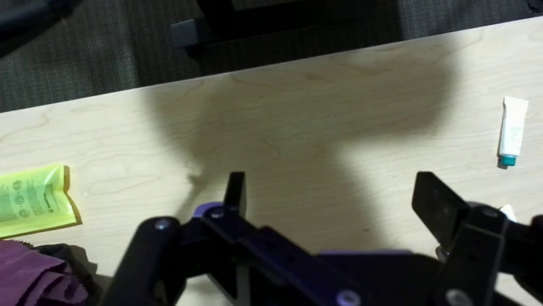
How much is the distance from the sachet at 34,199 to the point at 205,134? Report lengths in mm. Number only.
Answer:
175
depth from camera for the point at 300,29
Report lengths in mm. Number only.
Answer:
1075
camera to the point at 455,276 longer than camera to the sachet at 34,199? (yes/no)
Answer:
no
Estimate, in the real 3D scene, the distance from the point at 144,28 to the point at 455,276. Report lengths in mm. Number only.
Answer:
1199
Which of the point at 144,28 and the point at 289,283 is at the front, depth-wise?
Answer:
point at 289,283
